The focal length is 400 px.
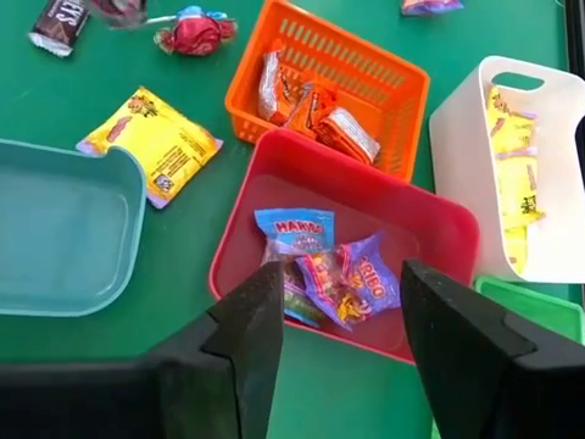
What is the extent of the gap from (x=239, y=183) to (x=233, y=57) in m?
0.118

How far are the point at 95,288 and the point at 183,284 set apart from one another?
0.058 metres

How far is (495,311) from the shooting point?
0.073 m

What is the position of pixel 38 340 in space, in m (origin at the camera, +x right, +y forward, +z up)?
(-0.165, 0.259, -0.079)

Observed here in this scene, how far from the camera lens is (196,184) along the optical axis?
12.41 inches

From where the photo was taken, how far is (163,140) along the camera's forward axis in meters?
0.301

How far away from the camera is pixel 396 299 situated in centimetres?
32.7

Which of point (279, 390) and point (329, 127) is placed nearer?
point (279, 390)

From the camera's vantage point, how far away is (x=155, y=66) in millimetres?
329

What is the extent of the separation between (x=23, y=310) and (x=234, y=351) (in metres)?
0.234

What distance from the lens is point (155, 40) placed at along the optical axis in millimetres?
321

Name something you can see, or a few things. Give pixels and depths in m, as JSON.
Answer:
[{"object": "orange bin", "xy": [388, 73], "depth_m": 0.347}, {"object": "white bin", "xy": [579, 249], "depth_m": 0.357}, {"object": "yellow packet", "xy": [151, 139], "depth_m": 0.299}, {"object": "red bin", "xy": [449, 220], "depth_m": 0.319}]

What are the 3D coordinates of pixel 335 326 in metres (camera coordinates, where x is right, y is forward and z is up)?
(0.034, 0.312, -0.084)

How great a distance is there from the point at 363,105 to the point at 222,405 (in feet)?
1.173

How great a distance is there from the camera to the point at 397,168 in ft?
1.054

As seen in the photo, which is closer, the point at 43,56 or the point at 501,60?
the point at 43,56

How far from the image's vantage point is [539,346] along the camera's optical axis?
60 mm

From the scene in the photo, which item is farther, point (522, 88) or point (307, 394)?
point (522, 88)
